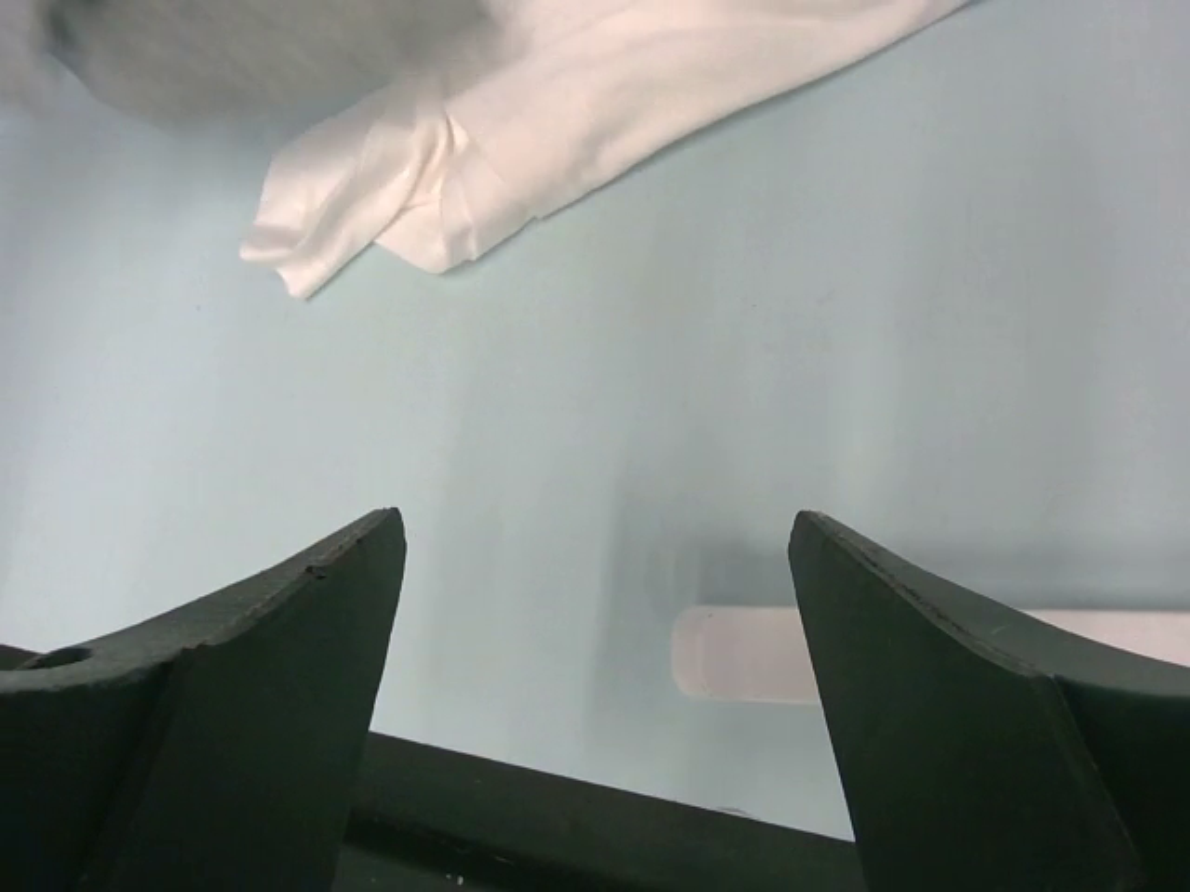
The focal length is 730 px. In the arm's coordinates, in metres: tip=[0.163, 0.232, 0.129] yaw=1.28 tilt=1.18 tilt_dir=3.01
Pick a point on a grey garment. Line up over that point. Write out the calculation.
Grey garment: at (162, 60)
Where the gripper would land: (716, 579)
Offset right in the picture ≈ -0.299 m
Offset up in the picture ≈ 0.298 m
Picture right, in the arm's axes = (cos(yaw), sin(yaw)) = (cos(1.28), sin(1.28)) = (0.287, 0.958)
Picture up, in the arm's axes = (-sin(yaw), cos(yaw)) = (-0.958, 0.287)
Move = offset right × picture right + offset up × picture up = -0.299 × (0.287, 0.958) + 0.298 × (-0.958, 0.287) = (-0.371, -0.201) m
New position = tip + move = (0.163, 0.232) + (-0.371, -0.201) = (-0.208, 0.031) m
Distance to move = √((-0.371)² + (-0.201)²) = 0.422 m
Already lined up (within 0.02 m)? 0.422 ≥ 0.02, so no
